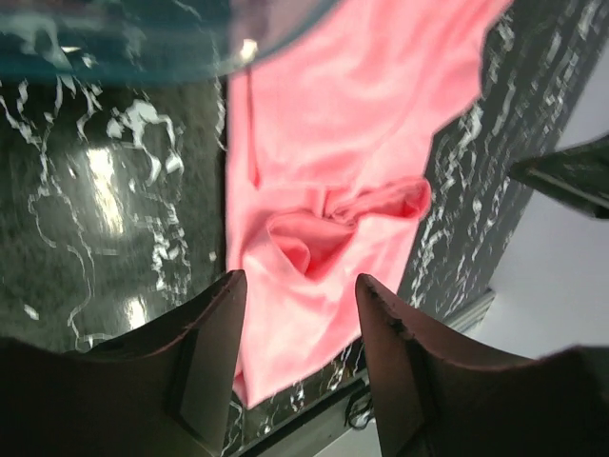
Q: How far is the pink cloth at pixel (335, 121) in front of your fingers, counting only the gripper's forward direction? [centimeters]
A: 12.2 cm.
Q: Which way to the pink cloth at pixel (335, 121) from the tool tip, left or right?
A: Right.
